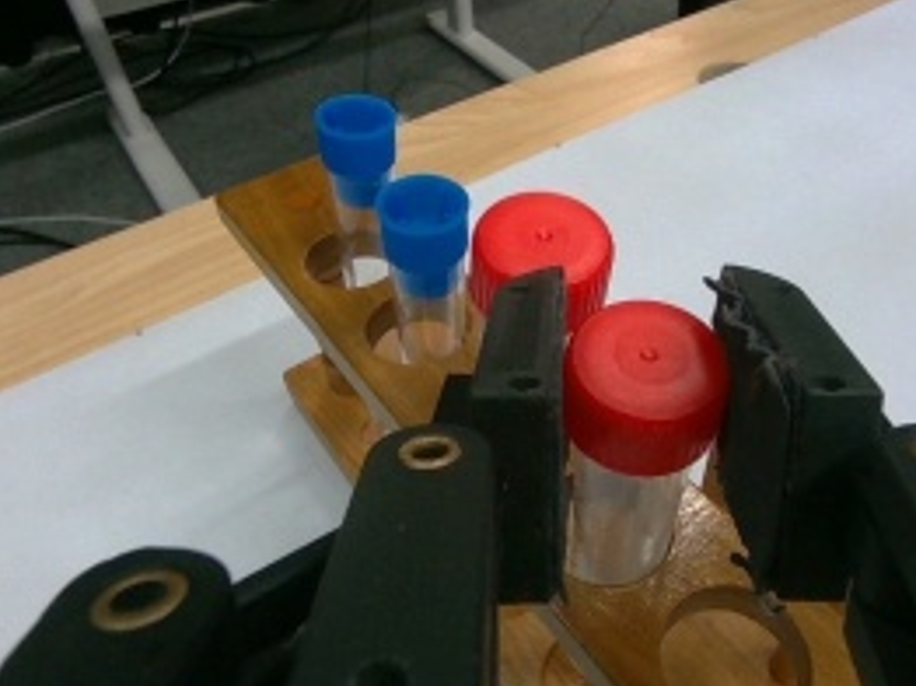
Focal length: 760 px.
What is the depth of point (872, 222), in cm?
32.8
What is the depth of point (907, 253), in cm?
31.2
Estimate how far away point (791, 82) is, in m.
0.42
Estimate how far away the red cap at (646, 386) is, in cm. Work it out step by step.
True size ≈ 2.0 cm
Edge pixels: (646, 302), (646, 474)
Size in the image = 474 − 302 = 172 px
Depth = focal length × true size ÷ size in the image = 760 × 2.0 ÷ 172 = 8.8 cm
